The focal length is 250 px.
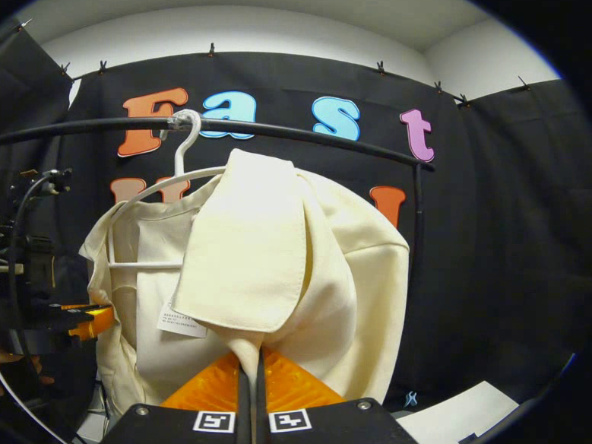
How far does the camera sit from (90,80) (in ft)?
2.163

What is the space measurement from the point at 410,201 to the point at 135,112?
123.1cm

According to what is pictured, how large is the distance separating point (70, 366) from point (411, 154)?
1904 mm

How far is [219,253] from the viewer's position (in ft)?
0.406

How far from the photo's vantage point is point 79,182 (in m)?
0.644

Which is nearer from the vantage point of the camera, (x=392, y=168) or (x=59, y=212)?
(x=59, y=212)

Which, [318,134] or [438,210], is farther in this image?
[438,210]

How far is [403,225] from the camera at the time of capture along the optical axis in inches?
38.40

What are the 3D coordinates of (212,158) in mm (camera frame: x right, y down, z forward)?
(-291, -263, 809)

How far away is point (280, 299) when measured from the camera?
0.121 m

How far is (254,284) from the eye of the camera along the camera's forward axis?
0.394ft

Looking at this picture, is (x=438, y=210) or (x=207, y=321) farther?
(x=438, y=210)

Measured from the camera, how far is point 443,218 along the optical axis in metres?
1.027

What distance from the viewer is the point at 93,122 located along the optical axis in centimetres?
20.3

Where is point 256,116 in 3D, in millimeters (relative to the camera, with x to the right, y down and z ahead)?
(-133, -460, 846)

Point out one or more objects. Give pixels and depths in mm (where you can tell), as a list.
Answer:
- rail (289,133): 313 mm
- white hanger (153,191)

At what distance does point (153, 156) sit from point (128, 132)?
0.583 ft

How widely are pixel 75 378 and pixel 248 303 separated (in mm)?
1268
